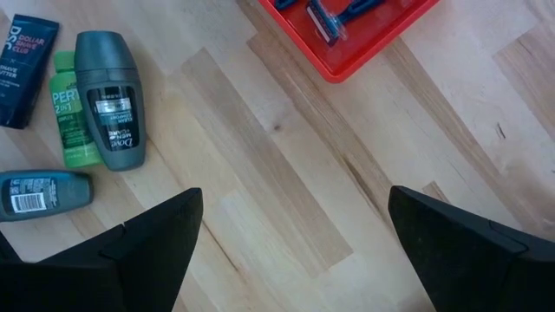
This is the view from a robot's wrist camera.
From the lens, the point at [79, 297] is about 0.048 m away.
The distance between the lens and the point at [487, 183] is 0.221 m.
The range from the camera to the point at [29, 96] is 0.248 m.
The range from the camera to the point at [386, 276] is 0.237 m.
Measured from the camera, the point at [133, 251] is 0.063 m away.
